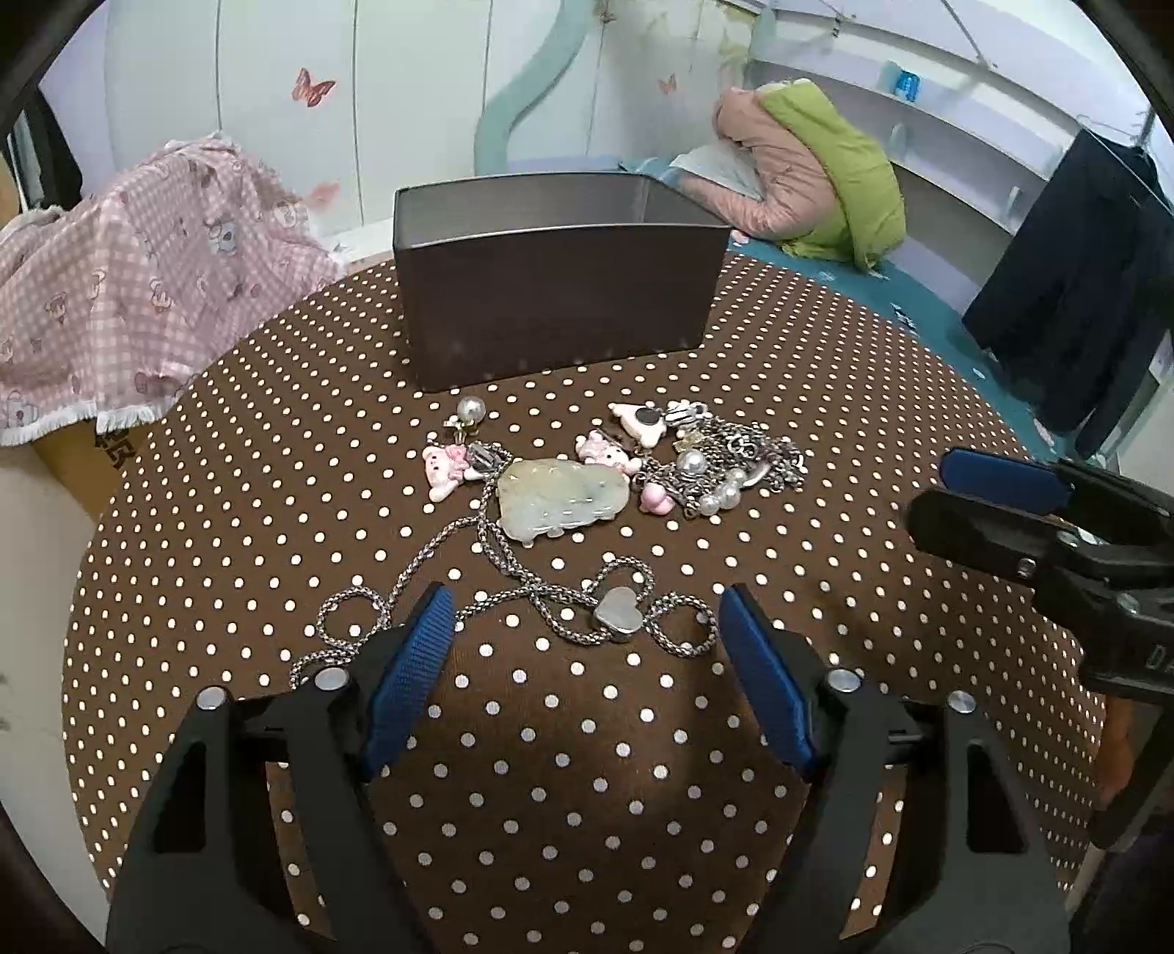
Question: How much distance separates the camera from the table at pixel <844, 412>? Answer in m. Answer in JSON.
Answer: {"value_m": 0.203}

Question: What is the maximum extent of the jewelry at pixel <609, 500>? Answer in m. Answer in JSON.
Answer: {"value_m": 0.043}

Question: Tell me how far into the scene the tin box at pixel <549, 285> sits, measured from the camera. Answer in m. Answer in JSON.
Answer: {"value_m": 0.166}

